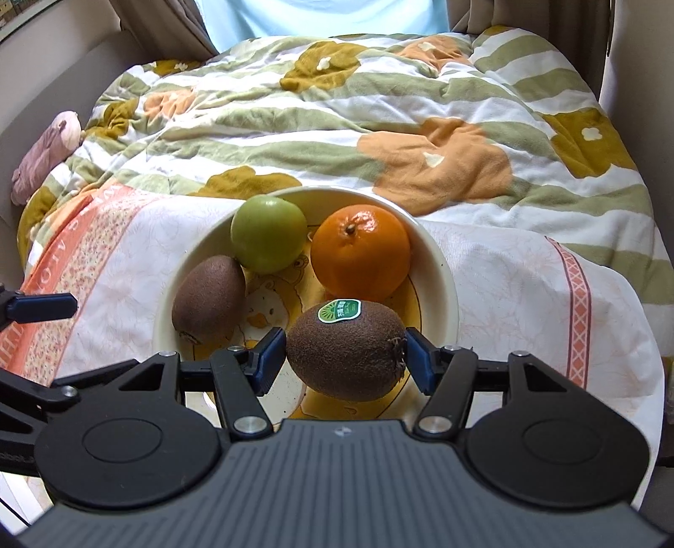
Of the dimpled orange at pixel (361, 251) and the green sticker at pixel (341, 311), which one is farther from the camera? The dimpled orange.
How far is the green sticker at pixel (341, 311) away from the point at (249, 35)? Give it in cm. 161.9 cm.
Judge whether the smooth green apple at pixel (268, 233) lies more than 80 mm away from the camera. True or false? True.
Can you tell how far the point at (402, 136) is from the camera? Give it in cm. 55.9 cm.
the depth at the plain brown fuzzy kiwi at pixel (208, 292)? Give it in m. 0.190 m.
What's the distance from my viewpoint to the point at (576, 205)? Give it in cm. 39.7 cm.
